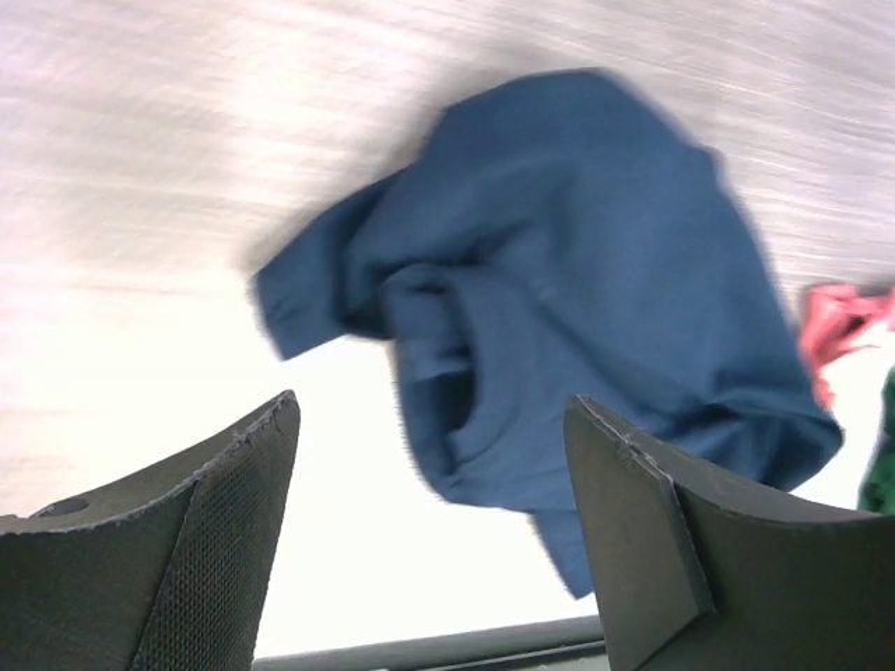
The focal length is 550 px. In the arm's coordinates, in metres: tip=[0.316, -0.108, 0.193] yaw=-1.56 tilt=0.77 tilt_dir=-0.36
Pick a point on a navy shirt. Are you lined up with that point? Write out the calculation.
Navy shirt: at (561, 250)
Spot straight below the gripper: (346, 328)
Error right in the image ≈ 0.108 m
Error up in the image ≈ 0.040 m
Image right, in the arm's axes = (cos(yaw), sin(yaw)) = (cos(-1.56), sin(-1.56)) = (0.011, -1.000)
Image up, in the arm's axes = (-sin(yaw), cos(yaw)) = (1.000, 0.011)
Move = error right × image right + error up × image up = 0.108 × (0.011, -1.000) + 0.040 × (1.000, 0.011) = (0.041, -0.108) m
New position = tip + move = (0.316, -0.108) + (0.041, -0.108) = (0.357, -0.216) m
Distance to move = √(0.041² + (-0.108)²) = 0.116 m
Lined up (within 0.02 m)? 0.116 ≥ 0.02, so no
